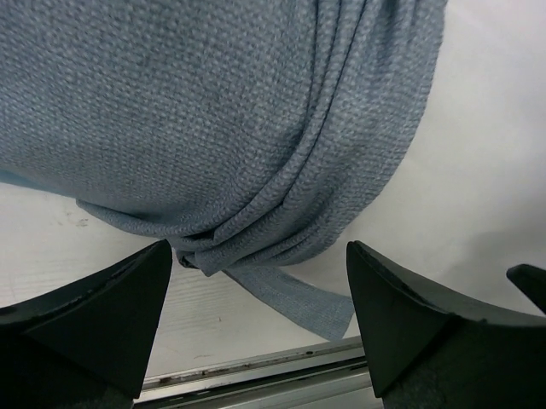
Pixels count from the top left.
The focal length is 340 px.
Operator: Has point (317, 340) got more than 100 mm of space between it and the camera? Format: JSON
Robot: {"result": true}
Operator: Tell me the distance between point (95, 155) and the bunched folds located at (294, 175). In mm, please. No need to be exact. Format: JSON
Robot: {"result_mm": 87}
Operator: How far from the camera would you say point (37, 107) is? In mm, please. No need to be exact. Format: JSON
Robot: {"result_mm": 127}
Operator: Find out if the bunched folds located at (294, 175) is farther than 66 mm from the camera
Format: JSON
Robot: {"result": true}
